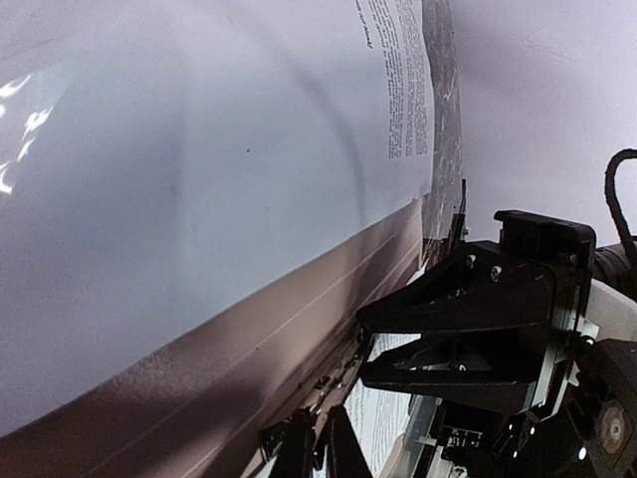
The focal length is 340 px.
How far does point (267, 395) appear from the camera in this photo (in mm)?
84

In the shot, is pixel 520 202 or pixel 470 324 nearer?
pixel 470 324

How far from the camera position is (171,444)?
5.7 cm

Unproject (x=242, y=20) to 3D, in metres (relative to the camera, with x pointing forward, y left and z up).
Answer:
(0.061, 0.014, 0.046)

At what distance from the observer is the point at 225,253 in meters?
0.07

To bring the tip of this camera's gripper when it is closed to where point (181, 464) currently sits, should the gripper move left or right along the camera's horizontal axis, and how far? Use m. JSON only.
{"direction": "left", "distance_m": 0.030}

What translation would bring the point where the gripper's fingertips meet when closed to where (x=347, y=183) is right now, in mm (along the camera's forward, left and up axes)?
(14, -10, 72)

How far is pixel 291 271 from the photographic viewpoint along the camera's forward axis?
86 millimetres

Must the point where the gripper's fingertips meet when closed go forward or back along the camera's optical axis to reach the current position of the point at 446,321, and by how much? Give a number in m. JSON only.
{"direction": "forward", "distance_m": 0.024}

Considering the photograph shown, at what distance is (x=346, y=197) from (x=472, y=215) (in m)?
0.65

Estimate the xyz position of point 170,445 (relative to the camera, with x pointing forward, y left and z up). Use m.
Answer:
(0.057, 0.028, -0.041)

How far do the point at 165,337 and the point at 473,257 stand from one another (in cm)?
13.7

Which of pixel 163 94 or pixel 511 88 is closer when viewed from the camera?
pixel 163 94

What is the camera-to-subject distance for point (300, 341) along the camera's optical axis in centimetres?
9.5

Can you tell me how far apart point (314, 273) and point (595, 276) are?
0.12m

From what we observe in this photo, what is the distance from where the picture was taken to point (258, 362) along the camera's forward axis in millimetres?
79

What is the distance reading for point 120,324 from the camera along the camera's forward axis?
0.155 ft

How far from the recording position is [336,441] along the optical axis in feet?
0.23

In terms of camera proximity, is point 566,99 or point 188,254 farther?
point 566,99

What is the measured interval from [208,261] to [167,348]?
1.8 centimetres

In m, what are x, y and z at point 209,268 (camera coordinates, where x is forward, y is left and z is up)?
(0.064, 0.019, -0.005)

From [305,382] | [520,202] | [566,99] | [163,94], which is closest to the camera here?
[163,94]

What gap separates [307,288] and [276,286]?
0.01m

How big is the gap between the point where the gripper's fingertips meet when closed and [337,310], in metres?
0.04

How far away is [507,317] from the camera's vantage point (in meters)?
0.11

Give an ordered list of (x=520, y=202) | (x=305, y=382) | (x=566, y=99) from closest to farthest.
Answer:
(x=305, y=382) < (x=566, y=99) < (x=520, y=202)

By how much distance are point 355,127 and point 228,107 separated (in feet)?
0.19
